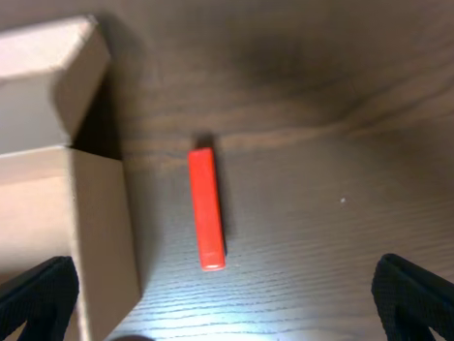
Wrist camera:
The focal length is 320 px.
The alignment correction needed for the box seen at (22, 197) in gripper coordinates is 200 millimetres left and 87 millimetres down.
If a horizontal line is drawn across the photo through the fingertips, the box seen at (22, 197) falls above it.
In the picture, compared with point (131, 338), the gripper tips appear higher.
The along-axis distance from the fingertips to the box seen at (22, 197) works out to 196 millimetres.
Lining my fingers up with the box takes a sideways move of 200 millimetres left.
